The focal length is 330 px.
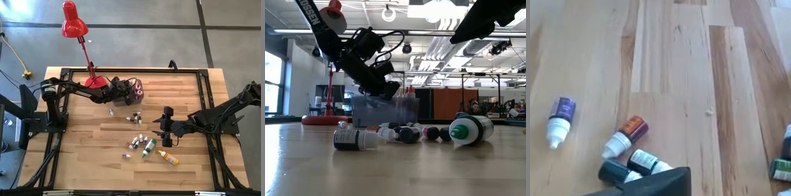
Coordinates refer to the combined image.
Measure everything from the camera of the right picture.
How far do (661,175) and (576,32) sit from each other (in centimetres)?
33.2

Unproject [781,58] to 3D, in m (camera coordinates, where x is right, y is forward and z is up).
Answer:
(0.147, 0.379, 0.049)

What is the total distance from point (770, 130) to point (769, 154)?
0.092 feet

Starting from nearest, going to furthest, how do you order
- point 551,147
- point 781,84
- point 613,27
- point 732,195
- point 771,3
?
point 732,195 → point 551,147 → point 781,84 → point 613,27 → point 771,3

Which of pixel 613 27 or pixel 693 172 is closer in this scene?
pixel 693 172

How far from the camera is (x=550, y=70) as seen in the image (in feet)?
1.198

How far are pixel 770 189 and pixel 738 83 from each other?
0.417ft

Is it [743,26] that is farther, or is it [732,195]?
[743,26]

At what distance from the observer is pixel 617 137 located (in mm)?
291

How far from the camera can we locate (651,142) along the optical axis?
308 mm

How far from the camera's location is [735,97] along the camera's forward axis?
0.341 metres

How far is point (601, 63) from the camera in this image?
37.2cm

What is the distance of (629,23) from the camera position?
413 millimetres

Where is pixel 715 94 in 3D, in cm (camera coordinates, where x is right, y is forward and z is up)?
(5.9, 34.3, 0.4)

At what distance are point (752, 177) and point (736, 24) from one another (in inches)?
8.47

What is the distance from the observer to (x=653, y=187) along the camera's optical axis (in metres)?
0.084

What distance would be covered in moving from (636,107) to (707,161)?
0.091m

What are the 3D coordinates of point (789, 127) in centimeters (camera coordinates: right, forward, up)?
(12.6, 30.1, -2.8)

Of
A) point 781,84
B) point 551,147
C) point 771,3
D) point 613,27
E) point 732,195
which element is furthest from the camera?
point 771,3

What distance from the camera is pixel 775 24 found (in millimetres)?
418

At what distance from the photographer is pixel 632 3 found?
17.25 inches

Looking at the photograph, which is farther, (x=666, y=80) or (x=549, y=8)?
(x=549, y=8)

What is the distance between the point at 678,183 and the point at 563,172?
0.222m
